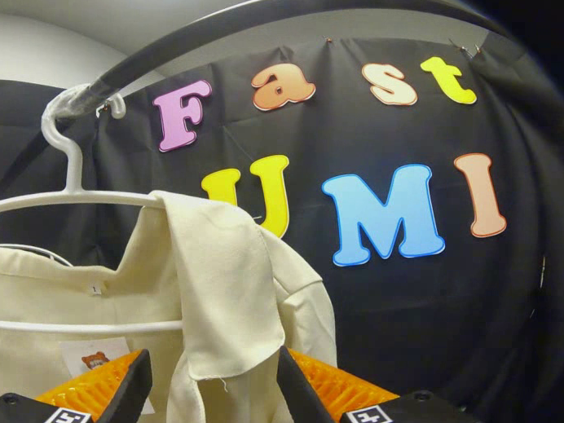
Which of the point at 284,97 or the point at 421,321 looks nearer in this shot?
the point at 421,321

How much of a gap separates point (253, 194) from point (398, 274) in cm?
50.3

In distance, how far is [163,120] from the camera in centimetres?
87.6

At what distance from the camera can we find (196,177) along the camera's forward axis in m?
0.83

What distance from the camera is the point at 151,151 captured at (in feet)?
2.86

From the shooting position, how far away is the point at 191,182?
830 mm

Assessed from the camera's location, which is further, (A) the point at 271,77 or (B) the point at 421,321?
(A) the point at 271,77

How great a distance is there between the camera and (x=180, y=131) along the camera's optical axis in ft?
2.82

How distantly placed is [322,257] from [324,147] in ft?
1.19

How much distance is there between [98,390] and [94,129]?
4.025 ft

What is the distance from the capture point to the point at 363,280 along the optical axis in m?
0.69

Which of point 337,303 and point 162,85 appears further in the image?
point 162,85

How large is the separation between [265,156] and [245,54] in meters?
0.53

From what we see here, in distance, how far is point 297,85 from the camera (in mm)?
800

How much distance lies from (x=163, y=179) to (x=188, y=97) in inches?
15.39

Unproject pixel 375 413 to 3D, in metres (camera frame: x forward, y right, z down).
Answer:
(0.063, 0.042, 0.078)

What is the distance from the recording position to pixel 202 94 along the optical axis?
86.1 cm

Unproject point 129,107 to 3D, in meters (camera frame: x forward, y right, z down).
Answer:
(0.916, -0.620, -0.550)

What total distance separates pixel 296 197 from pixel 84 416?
737 mm

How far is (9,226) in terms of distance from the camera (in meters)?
0.52

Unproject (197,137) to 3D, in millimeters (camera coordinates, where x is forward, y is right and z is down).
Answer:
(849, -279, -302)
